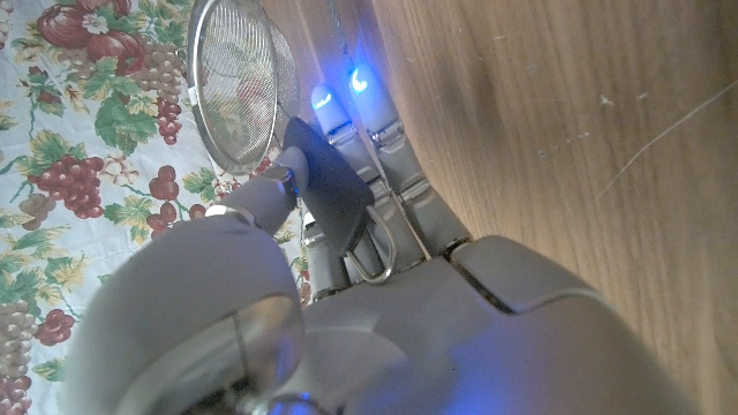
### Quick check: how far is pixel (452,73) from pixel (660,50), in meters? Just the number.
0.105

### Say the depth of pixel (400,159). (in meters) Just the number.
0.121

### Report the depth value at pixel (332,123). (in meters) Just the number.
0.128

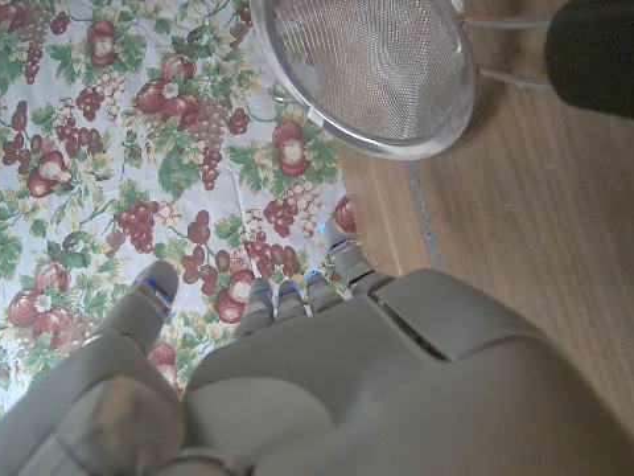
### Quick check: how far is pixel (297,278) from pixel (93,249), in meters? Just the number.
0.368

### Say the depth of pixel (359,128). (in meters) Just the number.
0.218

### Report the depth value at pixel (82,98). (in meters) Just the number.
0.512

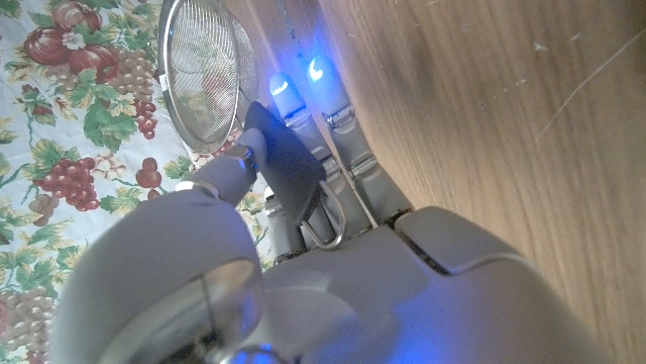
### Quick check: how far is pixel (583,114) from pixel (341,37), in meters? Just the number.
0.187

### Say the depth of pixel (64,134). (in meters) Just the number.
0.397

### Report the depth value at pixel (407,120). (in meters) Just the number.
0.202

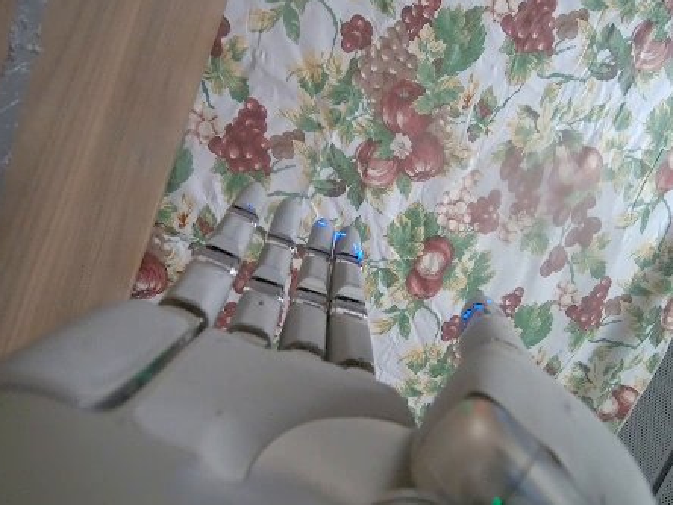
### Quick check: how far is pixel (494,116) from pixel (432,381), in meters? Just the number.
0.390

### Say the depth of pixel (397,143). (in meters) Just the number.
0.478

### Report the depth value at pixel (88,44). (in meters) Just the number.
0.244

